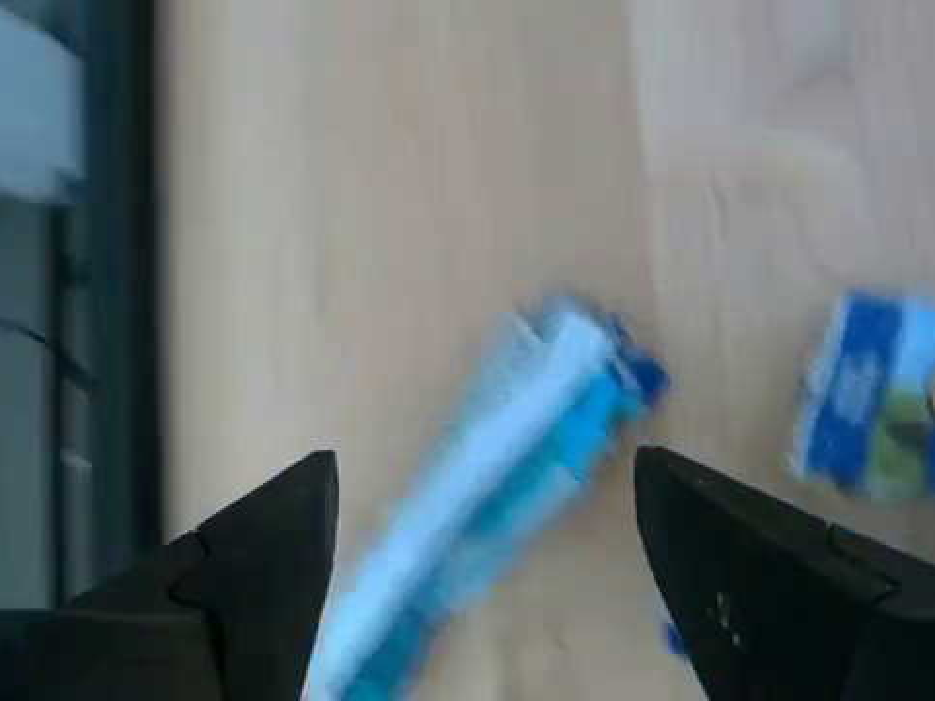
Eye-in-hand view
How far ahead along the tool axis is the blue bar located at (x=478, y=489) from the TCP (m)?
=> 0.042
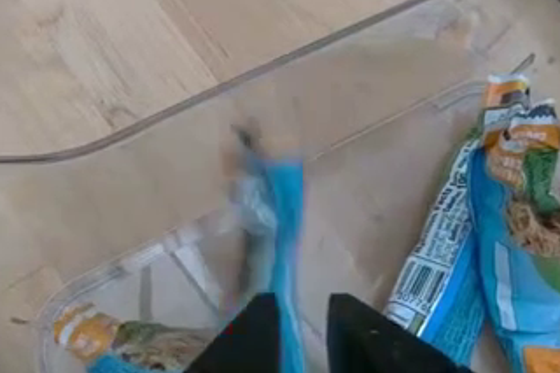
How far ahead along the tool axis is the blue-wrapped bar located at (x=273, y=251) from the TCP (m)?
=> 0.106
